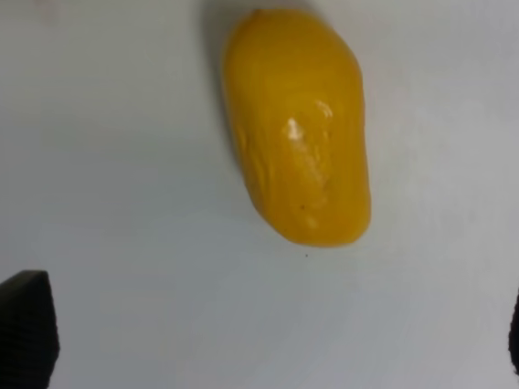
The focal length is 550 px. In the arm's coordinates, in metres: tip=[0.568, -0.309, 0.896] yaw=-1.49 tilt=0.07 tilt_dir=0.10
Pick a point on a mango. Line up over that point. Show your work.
Mango: pixel (298, 123)
Spot straight below the gripper: (283, 158)
Error right in the image ≈ 0.006 m
Error up in the image ≈ 0.015 m
Image right, in the arm's axes = (cos(yaw), sin(yaw)) = (cos(-1.49), sin(-1.49)) = (0.081, -0.997)
Image up, in the arm's axes = (-sin(yaw), cos(yaw)) = (0.997, 0.081)
Move = error right · image right + error up · image up = 0.006 · (0.081, -0.997) + 0.015 · (0.997, 0.081) = (0.015, -0.005) m
Target = tip + move = (0.568, -0.309) + (0.015, -0.005) = (0.583, -0.314) m
Length of the move = √(0.015² + (-0.005)²) = 0.016 m
Lined up before moving (within 0.02 m)? 0.016 < 0.02, so yes
